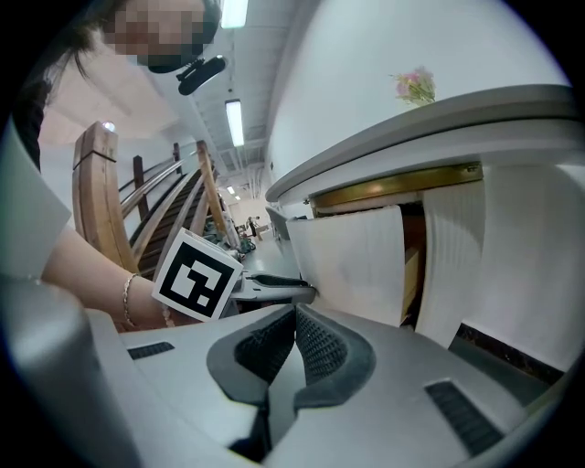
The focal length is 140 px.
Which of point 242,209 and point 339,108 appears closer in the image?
point 339,108

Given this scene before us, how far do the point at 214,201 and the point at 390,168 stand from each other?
2.603 m

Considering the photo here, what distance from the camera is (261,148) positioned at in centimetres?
315.4

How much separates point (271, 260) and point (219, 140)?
9.084 ft

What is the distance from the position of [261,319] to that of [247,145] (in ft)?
11.617

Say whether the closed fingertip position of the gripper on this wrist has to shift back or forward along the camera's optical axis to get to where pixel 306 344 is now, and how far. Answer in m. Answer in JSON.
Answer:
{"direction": "back", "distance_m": 0.024}

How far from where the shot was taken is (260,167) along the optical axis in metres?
3.740

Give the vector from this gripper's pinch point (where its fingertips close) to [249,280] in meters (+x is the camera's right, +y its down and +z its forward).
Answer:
(-0.056, 0.010, 0.072)

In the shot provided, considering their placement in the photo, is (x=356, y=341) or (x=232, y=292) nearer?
(x=356, y=341)

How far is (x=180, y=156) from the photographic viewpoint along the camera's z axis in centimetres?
338.7

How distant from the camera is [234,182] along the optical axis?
12.533ft

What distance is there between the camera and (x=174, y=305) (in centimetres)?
9.3

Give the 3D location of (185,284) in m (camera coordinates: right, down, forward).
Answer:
(-0.097, 0.044, 0.099)

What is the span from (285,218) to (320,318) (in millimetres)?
822

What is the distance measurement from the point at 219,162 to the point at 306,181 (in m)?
3.959

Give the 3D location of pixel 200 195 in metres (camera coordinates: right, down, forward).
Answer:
(-1.503, -0.622, 1.912)

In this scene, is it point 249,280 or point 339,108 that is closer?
point 249,280

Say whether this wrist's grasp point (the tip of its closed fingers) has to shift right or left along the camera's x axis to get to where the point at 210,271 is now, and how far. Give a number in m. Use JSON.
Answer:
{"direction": "left", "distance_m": 0.068}

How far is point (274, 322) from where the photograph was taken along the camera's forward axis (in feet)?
0.252

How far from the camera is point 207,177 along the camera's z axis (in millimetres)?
2061

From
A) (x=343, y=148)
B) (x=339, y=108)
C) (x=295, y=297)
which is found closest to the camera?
(x=343, y=148)

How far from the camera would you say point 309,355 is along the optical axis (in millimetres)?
78

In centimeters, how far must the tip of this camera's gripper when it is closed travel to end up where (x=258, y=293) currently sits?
5.7

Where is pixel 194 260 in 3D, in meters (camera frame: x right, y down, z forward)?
(-0.088, 0.023, 0.104)

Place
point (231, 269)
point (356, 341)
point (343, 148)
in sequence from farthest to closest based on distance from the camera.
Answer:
1. point (231, 269)
2. point (343, 148)
3. point (356, 341)

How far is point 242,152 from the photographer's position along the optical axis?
2993 millimetres

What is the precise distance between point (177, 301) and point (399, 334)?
164 millimetres
